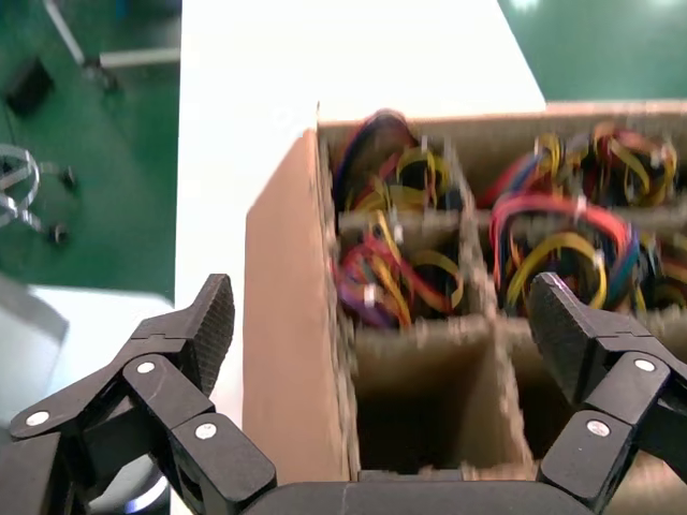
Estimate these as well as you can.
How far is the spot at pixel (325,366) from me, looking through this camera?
26 cm from the camera.

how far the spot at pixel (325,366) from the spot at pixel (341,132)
About 18 cm, straight-line.

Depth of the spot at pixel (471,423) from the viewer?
Maybe 32 cm.

